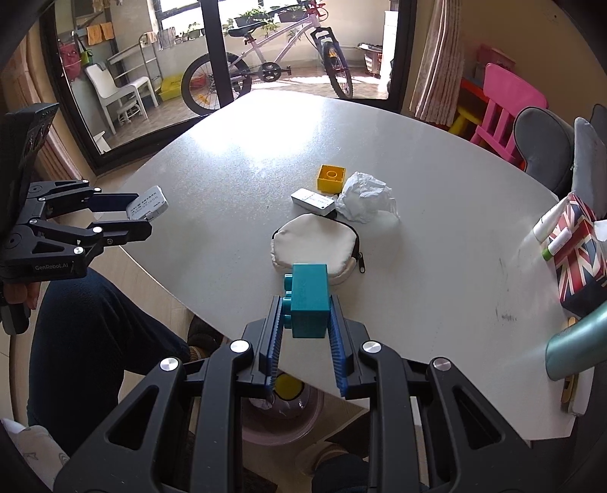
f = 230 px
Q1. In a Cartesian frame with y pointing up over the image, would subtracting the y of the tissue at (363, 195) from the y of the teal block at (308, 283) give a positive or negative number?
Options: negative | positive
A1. negative

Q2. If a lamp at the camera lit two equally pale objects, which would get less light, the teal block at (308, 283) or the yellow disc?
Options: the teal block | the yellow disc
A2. the yellow disc

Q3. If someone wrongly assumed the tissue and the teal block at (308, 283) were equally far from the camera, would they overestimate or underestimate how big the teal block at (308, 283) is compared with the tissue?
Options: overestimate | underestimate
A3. overestimate

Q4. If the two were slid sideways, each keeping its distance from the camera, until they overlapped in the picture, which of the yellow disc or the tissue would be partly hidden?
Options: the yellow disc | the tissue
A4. the yellow disc

